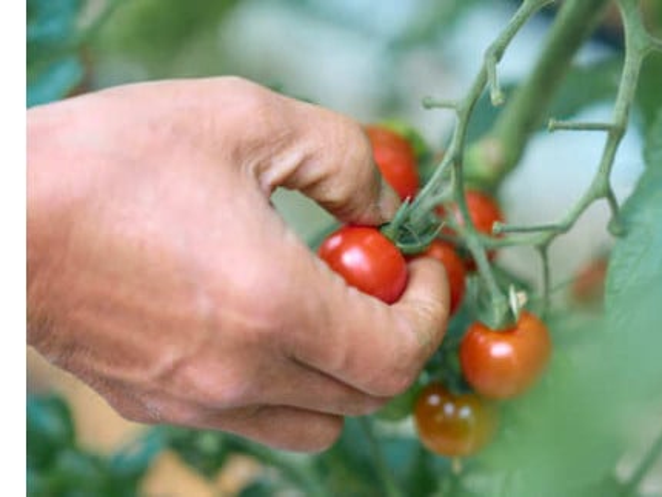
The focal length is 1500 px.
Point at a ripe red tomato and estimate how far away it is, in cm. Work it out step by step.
Location: (505, 356)
Edge pixels: (464, 374), (548, 337)
Span in the image = √((548 − 464)² + (374 − 337)²) = 92 px
True span ≈ 2.6 cm
Depth = focal length × true span / span in the image = 1500 × 2.6 / 92 = 42.4 cm
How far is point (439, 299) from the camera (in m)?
0.406
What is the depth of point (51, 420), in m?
0.589
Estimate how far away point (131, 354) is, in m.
0.382
